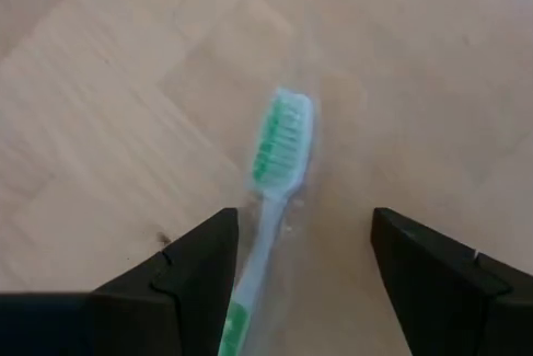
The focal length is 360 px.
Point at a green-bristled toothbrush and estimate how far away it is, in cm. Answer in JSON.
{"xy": [275, 159], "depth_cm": 11.4}
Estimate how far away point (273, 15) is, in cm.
12.1
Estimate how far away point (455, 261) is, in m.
0.070
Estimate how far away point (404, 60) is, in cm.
11.5
